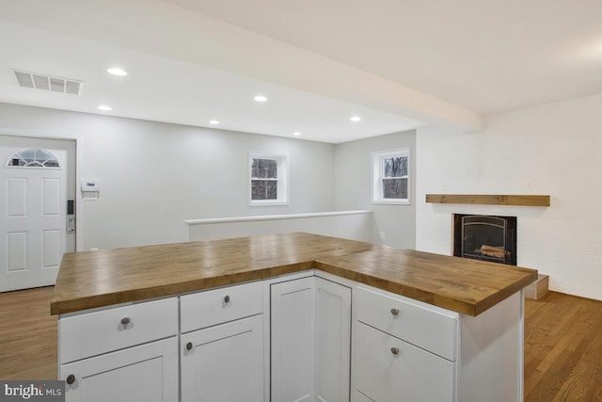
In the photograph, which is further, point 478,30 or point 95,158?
point 95,158

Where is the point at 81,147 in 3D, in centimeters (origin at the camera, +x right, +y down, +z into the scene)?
(-308, -75, 424)

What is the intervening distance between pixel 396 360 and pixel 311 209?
18.2ft

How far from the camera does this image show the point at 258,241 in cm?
232

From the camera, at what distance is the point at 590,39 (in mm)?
2244

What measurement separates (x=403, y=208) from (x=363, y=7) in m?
4.34

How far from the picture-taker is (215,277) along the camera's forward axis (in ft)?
4.41

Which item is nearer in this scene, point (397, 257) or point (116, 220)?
point (397, 257)

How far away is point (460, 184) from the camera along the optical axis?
4.66 metres

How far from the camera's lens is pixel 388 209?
5.93 m

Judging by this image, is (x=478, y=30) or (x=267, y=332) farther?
(x=478, y=30)

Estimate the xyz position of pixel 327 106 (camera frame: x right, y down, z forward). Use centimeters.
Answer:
(36, -126, 405)

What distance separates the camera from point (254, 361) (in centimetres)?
145

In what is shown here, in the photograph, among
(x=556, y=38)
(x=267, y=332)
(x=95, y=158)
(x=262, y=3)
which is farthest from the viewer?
(x=95, y=158)

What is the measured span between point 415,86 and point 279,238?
2227mm

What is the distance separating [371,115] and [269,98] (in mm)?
1615

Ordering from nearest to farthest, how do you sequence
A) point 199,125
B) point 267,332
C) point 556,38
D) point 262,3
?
point 267,332, point 262,3, point 556,38, point 199,125

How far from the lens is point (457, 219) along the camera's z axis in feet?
15.6

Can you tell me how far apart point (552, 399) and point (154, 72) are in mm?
3961

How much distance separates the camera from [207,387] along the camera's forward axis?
1.32 m

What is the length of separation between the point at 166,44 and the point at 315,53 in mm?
1131

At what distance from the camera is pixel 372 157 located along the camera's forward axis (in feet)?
20.5

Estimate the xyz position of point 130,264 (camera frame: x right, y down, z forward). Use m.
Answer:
(-0.89, 0.33, 1.57)
